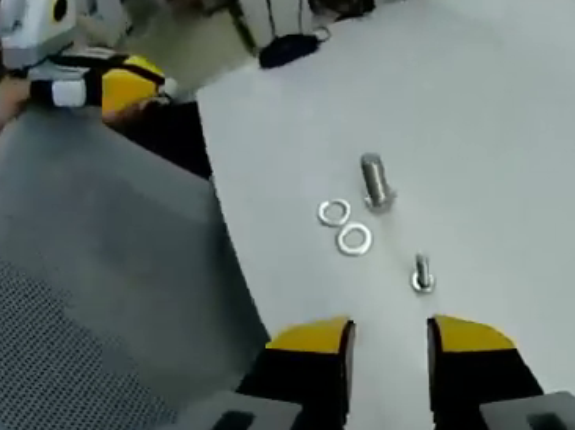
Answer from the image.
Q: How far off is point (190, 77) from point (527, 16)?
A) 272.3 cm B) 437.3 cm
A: A
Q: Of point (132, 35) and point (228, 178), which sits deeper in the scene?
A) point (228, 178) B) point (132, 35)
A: B
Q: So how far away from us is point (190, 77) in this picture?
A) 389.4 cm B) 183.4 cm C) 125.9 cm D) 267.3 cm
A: D
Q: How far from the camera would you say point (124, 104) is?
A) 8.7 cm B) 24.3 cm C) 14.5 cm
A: B
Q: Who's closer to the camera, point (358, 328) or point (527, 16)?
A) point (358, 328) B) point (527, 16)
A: A
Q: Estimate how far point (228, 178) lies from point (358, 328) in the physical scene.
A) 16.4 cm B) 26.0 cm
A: B
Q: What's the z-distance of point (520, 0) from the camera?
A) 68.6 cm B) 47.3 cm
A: B
